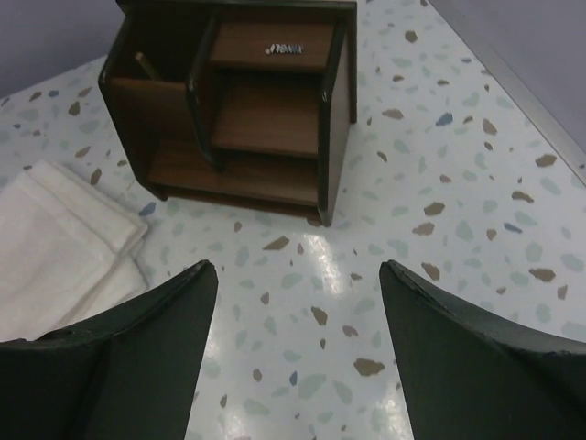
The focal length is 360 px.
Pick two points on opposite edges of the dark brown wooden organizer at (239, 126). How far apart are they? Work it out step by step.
Actual span: about 22.6 cm
Opposite edges: (110, 112), (355, 112)
Span in the image = 355 - 110 = 245 px
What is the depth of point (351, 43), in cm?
27.9
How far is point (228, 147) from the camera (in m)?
0.297
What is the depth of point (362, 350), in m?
0.305
